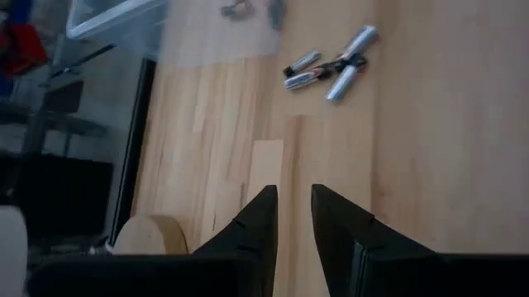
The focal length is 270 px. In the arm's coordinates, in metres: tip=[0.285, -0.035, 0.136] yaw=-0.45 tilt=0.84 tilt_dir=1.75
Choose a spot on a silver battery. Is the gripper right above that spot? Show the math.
Silver battery: at (351, 71)
Going straight down, the gripper lands at: (372, 215)
Offset right in the picture ≈ 0.000 m
Offset up in the picture ≈ 0.130 m
Picture right, in the arm's axes = (cos(yaw), sin(yaw)) = (cos(-0.45), sin(-0.45)) = (0.900, -0.435)
Picture up, in the arm's axes = (-sin(yaw), cos(yaw)) = (0.435, 0.900)
Move = offset right × picture right + offset up × picture up = 0.000 × (0.900, -0.435) + 0.130 × (0.435, 0.900) = (0.057, 0.117) m
Target = tip + move = (0.285, -0.035) + (0.057, 0.117) = (0.342, 0.082) m
Length of the move = √(0.057² + 0.117²) = 0.130 m
Lined up (within 0.02 m)? 0.130 ≥ 0.02, so no
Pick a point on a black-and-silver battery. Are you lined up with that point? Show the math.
Black-and-silver battery: at (312, 56)
Going straight down, the gripper lands at: (372, 215)
Offset right in the picture ≈ -0.040 m
Offset up in the picture ≈ 0.165 m
Picture right, in the arm's axes = (cos(yaw), sin(yaw)) = (cos(-0.45), sin(-0.45)) = (0.900, -0.435)
Picture up, in the arm's axes = (-sin(yaw), cos(yaw)) = (0.435, 0.900)
Move = offset right × picture right + offset up × picture up = -0.040 × (0.900, -0.435) + 0.165 × (0.435, 0.900) = (0.036, 0.166) m
Target = tip + move = (0.285, -0.035) + (0.036, 0.166) = (0.321, 0.131) m
Length of the move = √(0.036² + 0.166²) = 0.170 m
Lined up (within 0.02 m)? 0.170 ≥ 0.02, so no
